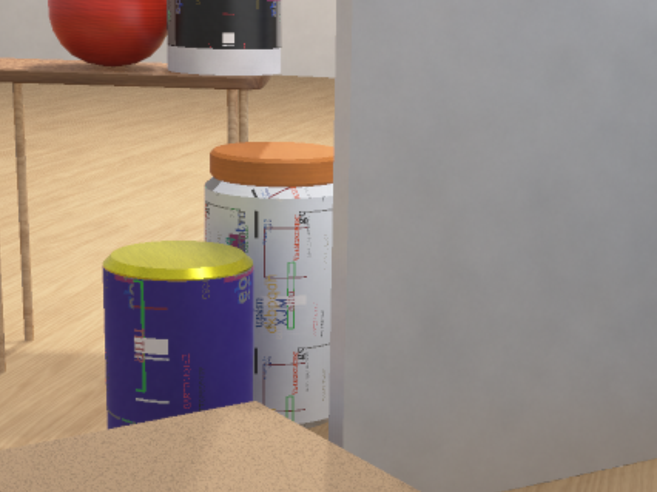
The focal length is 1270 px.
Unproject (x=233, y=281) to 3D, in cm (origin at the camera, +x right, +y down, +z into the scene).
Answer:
(-4.6, 1.7, 61.9)

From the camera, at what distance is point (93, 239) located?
1202 millimetres

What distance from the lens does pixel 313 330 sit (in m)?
0.695

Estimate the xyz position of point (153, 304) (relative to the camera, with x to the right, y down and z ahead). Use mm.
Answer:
(-83, 28, 608)

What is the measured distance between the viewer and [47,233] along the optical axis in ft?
4.018

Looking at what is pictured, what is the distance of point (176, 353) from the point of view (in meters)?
0.612

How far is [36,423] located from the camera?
71.5cm

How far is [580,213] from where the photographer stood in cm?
60.8

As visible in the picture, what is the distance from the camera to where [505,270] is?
593mm

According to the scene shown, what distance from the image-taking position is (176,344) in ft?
2.006

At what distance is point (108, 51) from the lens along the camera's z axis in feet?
2.535
